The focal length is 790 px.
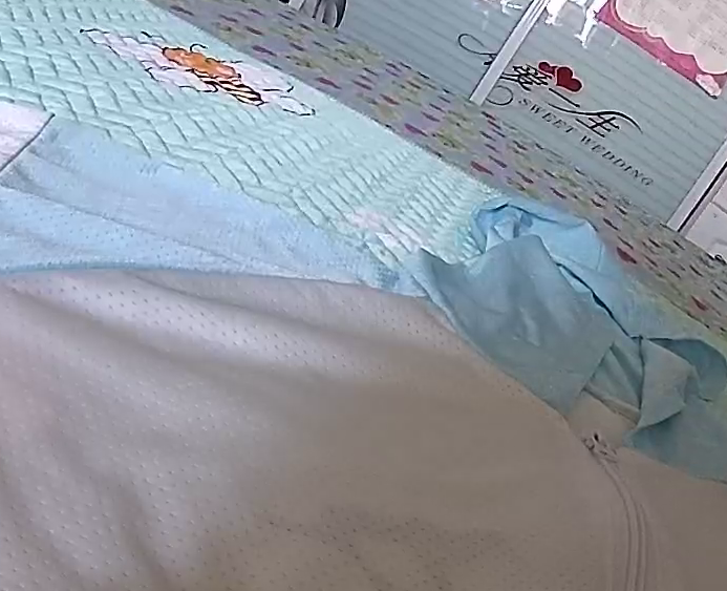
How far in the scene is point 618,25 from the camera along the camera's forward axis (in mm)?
2062

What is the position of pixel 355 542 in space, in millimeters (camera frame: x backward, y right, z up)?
(-168, -2, -54)

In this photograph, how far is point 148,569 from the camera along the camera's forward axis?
13.5cm

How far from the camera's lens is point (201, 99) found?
457mm

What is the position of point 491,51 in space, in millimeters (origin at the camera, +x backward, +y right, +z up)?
(-2155, 341, 701)

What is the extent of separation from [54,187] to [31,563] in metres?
0.15

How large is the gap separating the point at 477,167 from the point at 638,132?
1.56 metres

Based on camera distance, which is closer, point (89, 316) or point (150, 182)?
point (89, 316)

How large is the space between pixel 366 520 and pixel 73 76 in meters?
0.31

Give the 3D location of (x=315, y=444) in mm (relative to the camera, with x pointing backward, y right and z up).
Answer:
(-192, -12, -36)

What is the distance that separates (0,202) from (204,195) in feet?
0.30

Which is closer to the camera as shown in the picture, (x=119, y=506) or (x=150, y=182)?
(x=119, y=506)

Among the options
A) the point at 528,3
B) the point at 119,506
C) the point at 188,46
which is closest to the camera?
the point at 119,506

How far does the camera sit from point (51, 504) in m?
0.13

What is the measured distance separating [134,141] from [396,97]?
611mm

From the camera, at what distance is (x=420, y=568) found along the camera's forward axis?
16.9 cm

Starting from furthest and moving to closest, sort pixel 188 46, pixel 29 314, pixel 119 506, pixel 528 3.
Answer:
pixel 528 3 → pixel 188 46 → pixel 29 314 → pixel 119 506

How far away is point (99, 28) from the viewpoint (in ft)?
1.68

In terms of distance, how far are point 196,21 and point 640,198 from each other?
1.72m

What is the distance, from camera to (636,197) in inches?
86.04

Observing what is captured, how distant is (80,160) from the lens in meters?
0.27

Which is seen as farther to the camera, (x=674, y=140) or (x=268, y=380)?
(x=674, y=140)

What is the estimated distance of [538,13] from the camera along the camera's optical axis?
2.09 metres
